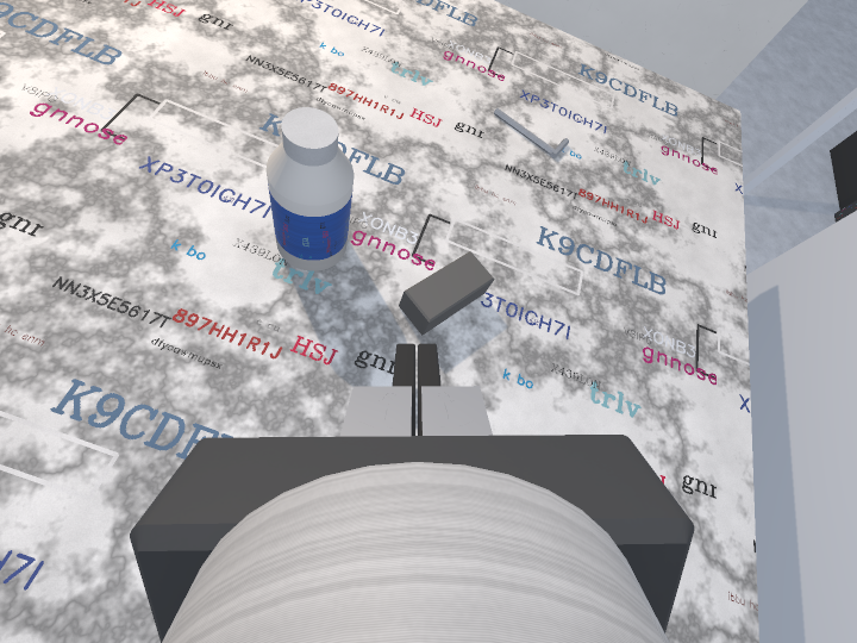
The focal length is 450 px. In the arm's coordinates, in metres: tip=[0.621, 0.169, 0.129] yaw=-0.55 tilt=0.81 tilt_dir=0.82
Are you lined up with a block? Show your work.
Block: at (445, 292)
Spot straight below the gripper: (375, 431)
Gap right in the image ≈ 0.044 m
Gap up in the image ≈ 0.094 m
Image right, in the arm's axes = (cos(yaw), sin(yaw)) = (cos(-0.55), sin(-0.55)) = (0.853, -0.523)
Image up, in the arm's axes = (-sin(yaw), cos(yaw)) = (0.523, 0.853)
Move = gap right × image right + gap up × image up = 0.044 × (0.853, -0.523) + 0.094 × (0.523, 0.853) = (0.087, 0.057) m
Target = tip + move = (0.621, 0.169) + (0.087, 0.057) = (0.708, 0.226) m
Distance to move = √(0.087² + 0.057²) = 0.104 m
Lined up (within 0.02 m)? 0.104 ≥ 0.02, so no
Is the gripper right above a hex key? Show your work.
Hex key: at (531, 135)
Spot straight below the gripper: (375, 431)
Gap right in the image ≈ 0.142 m
Gap up in the image ≈ 0.287 m
Image right, in the arm's axes = (cos(yaw), sin(yaw)) = (cos(-0.55), sin(-0.55)) = (0.853, -0.523)
Image up, in the arm's axes = (-sin(yaw), cos(yaw)) = (0.523, 0.853)
Move = gap right × image right + gap up × image up = 0.142 × (0.853, -0.523) + 0.287 × (0.523, 0.853) = (0.271, 0.171) m
Target = tip + move = (0.621, 0.169) + (0.271, 0.171) = (0.892, 0.340) m
Distance to move = √(0.271² + 0.171²) = 0.320 m
Lined up (within 0.02 m)? 0.320 ≥ 0.02, so no
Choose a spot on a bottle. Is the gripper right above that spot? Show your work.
Bottle: at (310, 191)
Spot straight below the gripper: (375, 431)
Gap right in the image ≈ -0.051 m
Gap up in the image ≈ 0.120 m
Image right, in the arm's axes = (cos(yaw), sin(yaw)) = (cos(-0.55), sin(-0.55)) = (0.853, -0.523)
Image up, in the arm's axes = (-sin(yaw), cos(yaw)) = (0.523, 0.853)
Move = gap right × image right + gap up × image up = -0.051 × (0.853, -0.523) + 0.120 × (0.523, 0.853) = (0.019, 0.129) m
Target = tip + move = (0.621, 0.169) + (0.019, 0.129) = (0.640, 0.298) m
Distance to move = √(0.019² + 0.129²) = 0.130 m
Lined up (within 0.02 m)? 0.130 ≥ 0.02, so no
